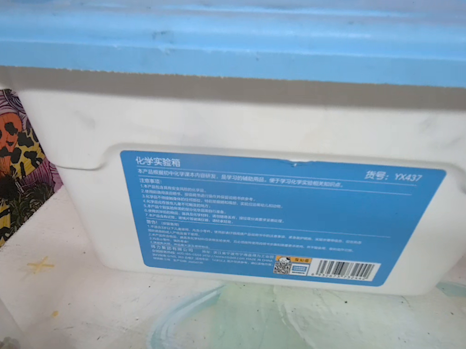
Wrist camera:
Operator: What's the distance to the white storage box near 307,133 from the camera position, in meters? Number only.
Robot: 0.151
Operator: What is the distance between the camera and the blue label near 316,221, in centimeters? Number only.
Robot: 19.1
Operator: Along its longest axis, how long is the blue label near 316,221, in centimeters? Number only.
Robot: 17.4
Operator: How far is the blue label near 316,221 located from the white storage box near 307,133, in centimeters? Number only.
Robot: 6.0
